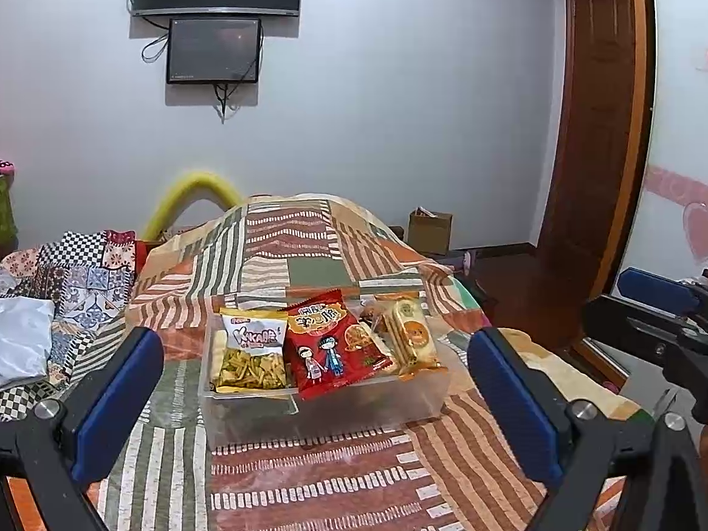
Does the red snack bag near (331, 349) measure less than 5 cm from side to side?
No
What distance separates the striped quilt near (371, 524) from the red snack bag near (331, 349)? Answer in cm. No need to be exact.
17 cm
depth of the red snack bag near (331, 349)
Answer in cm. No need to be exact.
33 cm
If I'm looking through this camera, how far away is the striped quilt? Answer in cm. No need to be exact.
23 cm
